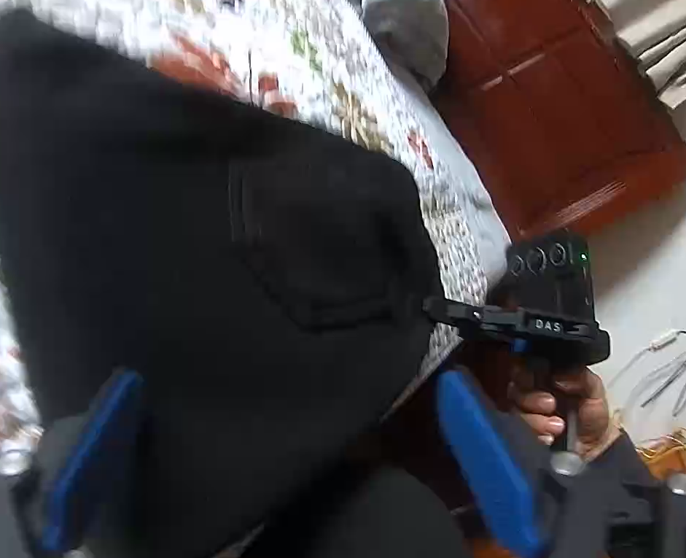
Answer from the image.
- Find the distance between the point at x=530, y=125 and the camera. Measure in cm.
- The depth is 101.4 centimetres.
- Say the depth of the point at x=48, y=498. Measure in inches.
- Estimated at 2.4 inches.
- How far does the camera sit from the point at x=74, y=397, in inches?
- The camera is 4.8 inches from the point at x=74, y=397.
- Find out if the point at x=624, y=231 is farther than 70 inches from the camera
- No.
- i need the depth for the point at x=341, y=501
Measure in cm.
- Its depth is about 20.1 centimetres.
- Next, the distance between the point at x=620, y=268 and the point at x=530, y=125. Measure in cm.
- 50.8 centimetres
